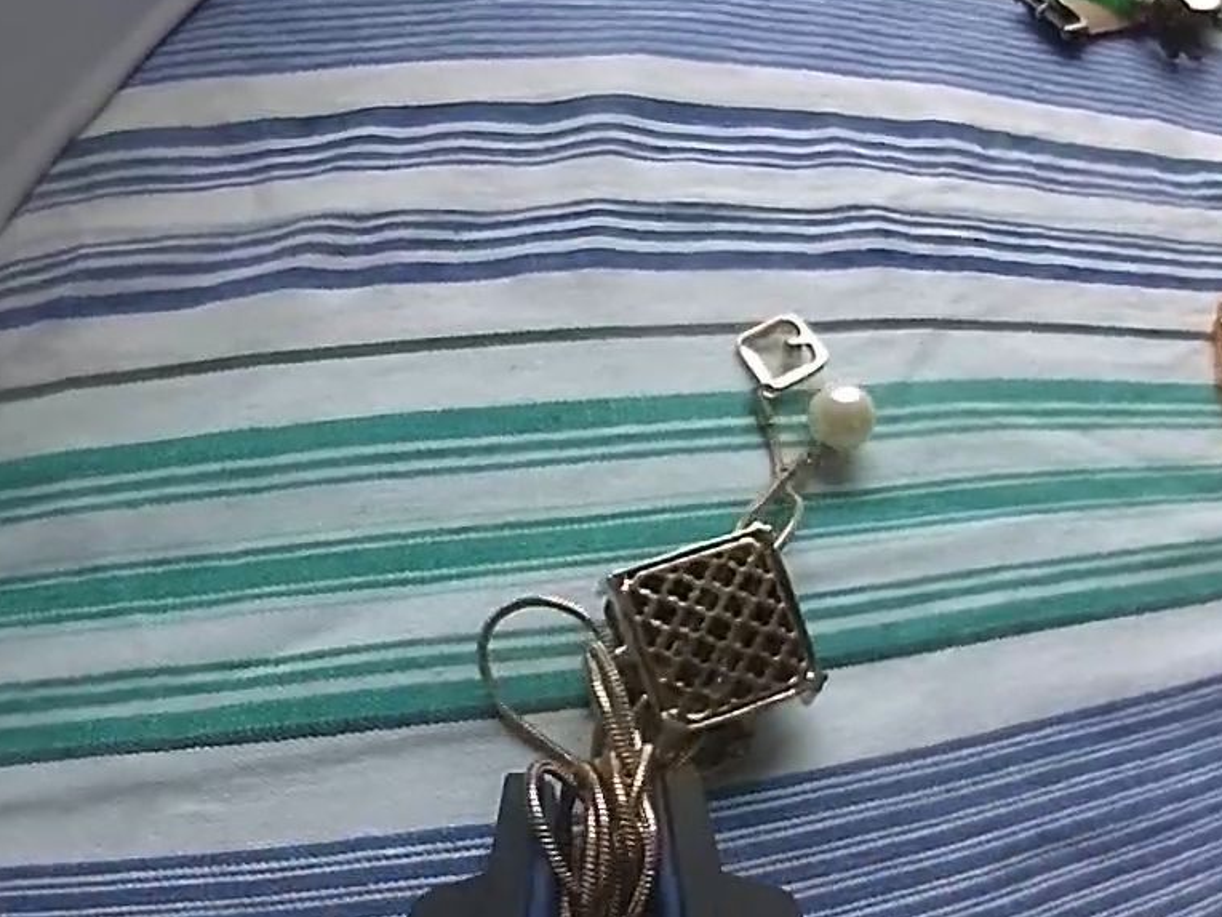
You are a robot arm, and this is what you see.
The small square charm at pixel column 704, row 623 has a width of 2.5cm.
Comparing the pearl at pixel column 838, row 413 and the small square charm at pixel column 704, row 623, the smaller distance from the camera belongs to the small square charm.
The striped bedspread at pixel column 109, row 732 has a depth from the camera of 12.2cm.
